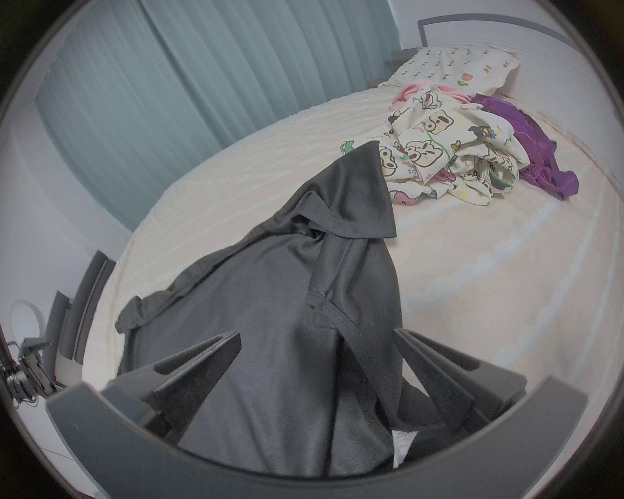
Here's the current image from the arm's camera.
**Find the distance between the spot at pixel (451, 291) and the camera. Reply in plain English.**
11.2 centimetres.

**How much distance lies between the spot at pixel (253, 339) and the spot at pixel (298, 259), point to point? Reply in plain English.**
It comes to 9.1 centimetres.

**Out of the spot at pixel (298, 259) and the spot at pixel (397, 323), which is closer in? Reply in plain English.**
Going with the spot at pixel (397, 323).

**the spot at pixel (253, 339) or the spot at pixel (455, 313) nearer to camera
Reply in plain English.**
The spot at pixel (455, 313) is closer.

